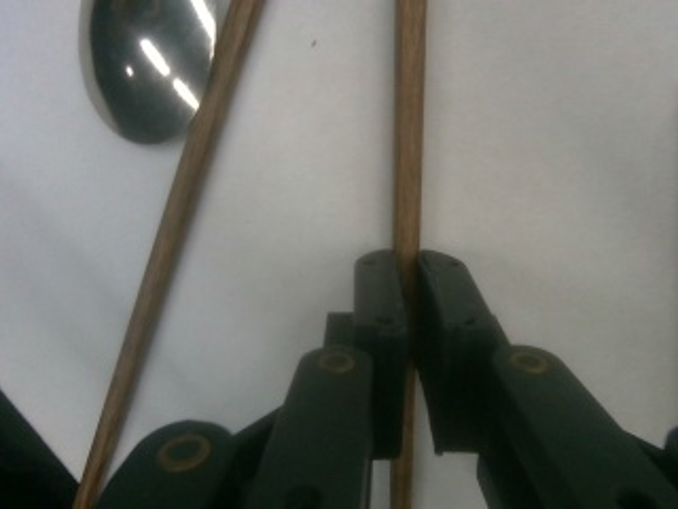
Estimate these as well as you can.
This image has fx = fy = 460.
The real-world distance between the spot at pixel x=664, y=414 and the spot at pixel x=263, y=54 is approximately 130 mm.
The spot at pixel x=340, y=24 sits 109 mm from the camera.
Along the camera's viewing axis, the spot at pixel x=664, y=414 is 107 mm out.
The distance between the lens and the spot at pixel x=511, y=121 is 106 mm.
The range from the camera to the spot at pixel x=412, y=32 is 104 mm.
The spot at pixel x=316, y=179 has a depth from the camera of 112 mm.
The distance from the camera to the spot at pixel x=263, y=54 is 111 mm.
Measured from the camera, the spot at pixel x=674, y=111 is 101 mm away.
